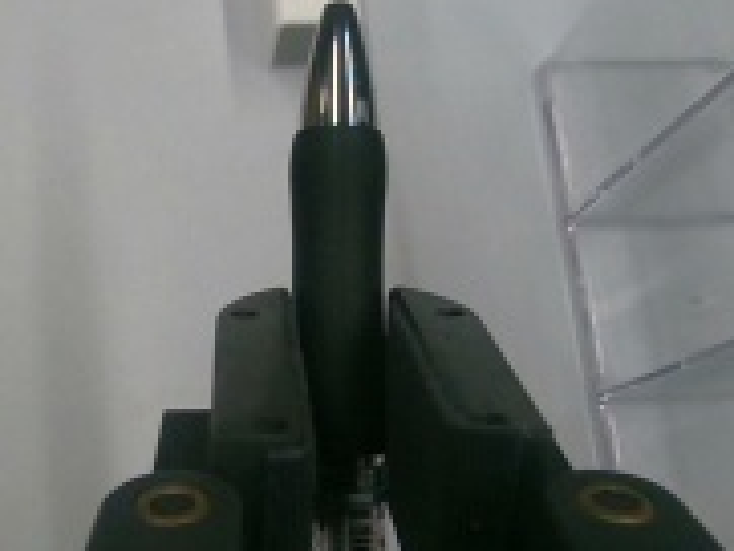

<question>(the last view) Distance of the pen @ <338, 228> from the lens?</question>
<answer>It's 9.2 cm away.</answer>
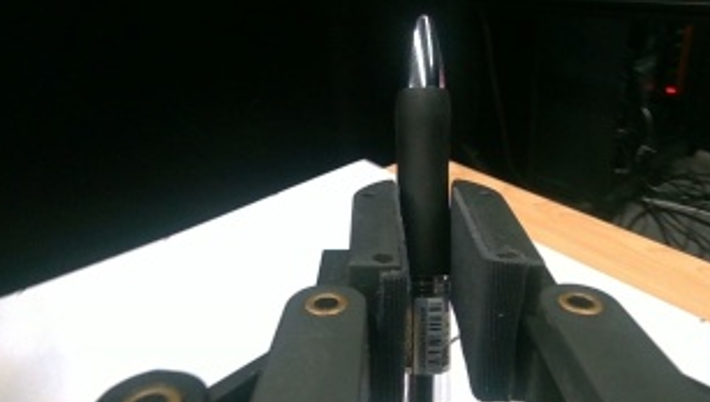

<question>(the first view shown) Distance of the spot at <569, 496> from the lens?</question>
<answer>6.9 cm, roughly.</answer>
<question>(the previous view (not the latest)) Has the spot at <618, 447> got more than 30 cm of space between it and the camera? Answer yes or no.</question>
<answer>No</answer>
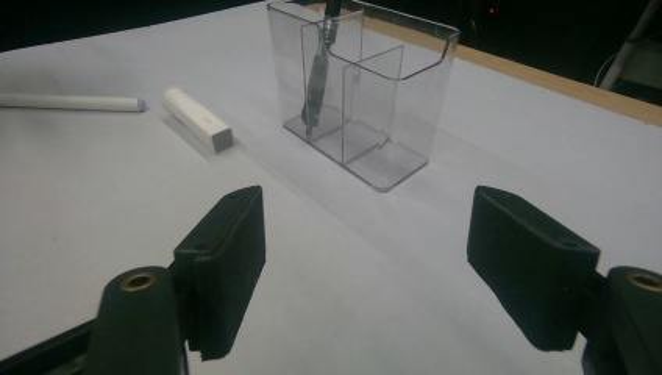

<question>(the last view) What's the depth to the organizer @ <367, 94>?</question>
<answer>Depth: 20.6 cm.</answer>
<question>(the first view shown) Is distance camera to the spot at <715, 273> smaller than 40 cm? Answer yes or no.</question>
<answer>Yes</answer>
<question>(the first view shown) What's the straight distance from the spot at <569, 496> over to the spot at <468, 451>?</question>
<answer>Just about 0.8 cm.</answer>
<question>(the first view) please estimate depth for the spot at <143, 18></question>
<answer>Close to 20.4 cm.</answer>
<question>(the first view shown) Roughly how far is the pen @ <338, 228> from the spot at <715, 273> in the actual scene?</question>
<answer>~9.4 cm</answer>
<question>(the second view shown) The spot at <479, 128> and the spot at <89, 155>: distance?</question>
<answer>Approximately 106.0 cm.</answer>
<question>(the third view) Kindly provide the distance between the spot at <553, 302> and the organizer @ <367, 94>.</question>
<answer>Looks like 16.1 cm.</answer>
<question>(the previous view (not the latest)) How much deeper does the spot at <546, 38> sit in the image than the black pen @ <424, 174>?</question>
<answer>140.7 cm farther.</answer>
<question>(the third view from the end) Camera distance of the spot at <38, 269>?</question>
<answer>Roughly 17.9 cm from the viewpoint.</answer>
